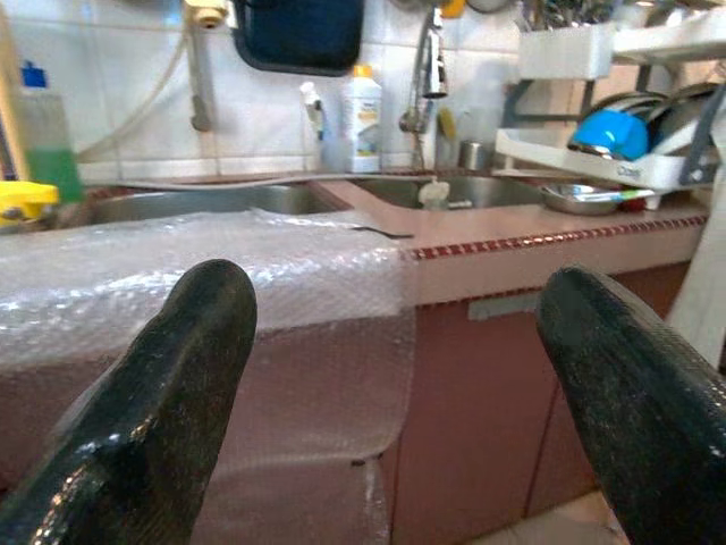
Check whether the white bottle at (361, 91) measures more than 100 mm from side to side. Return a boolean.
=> False
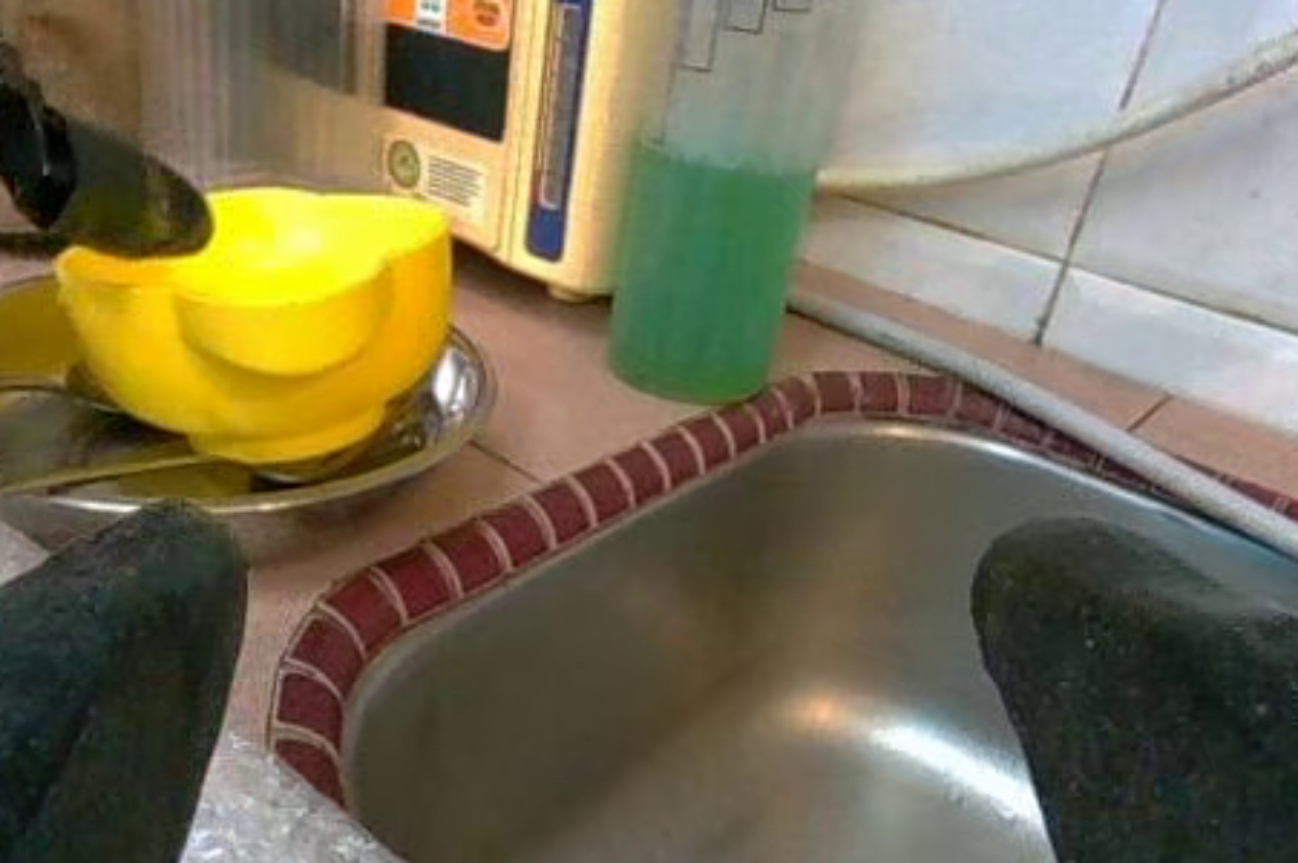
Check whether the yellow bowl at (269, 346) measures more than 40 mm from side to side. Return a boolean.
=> True
